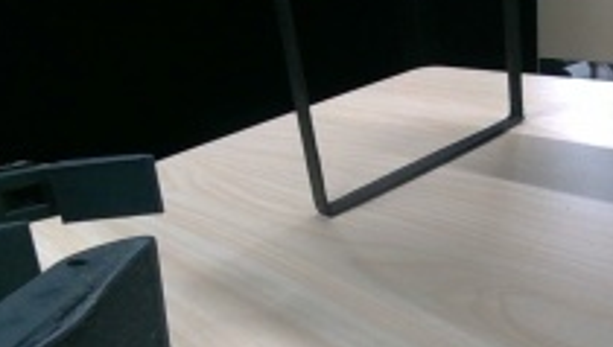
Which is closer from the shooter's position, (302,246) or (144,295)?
(144,295)

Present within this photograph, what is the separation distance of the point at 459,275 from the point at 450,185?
0.14 m

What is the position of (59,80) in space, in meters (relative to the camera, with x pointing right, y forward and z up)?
(-0.403, 1.152, 0.154)

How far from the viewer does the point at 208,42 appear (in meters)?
1.27

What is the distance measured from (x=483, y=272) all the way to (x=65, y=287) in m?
0.32

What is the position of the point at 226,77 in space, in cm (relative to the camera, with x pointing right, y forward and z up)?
(-14.9, 129.2, 18.6)

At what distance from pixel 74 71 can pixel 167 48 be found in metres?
0.17

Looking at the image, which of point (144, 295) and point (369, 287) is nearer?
point (144, 295)

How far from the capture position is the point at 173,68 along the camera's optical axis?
1.24 metres

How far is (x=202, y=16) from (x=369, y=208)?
2.843 feet

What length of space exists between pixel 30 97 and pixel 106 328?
1.14m

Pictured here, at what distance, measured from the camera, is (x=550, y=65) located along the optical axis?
169.5 centimetres

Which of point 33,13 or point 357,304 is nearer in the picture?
point 357,304

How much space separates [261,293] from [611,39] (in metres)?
1.42

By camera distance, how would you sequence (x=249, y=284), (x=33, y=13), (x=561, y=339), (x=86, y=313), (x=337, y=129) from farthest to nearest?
(x=33, y=13) > (x=337, y=129) > (x=249, y=284) > (x=561, y=339) > (x=86, y=313)

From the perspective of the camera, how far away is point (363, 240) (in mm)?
440

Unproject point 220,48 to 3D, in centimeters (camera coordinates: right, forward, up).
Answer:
(-15.8, 127.8, 23.9)

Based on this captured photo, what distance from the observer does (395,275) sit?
0.39 m

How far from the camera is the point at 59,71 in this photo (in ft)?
3.77

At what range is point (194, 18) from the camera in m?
1.25

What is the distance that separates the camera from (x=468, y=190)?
0.48 m

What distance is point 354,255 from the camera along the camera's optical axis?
42.1 centimetres

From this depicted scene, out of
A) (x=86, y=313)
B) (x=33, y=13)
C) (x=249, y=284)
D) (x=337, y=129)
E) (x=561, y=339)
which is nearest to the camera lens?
(x=86, y=313)
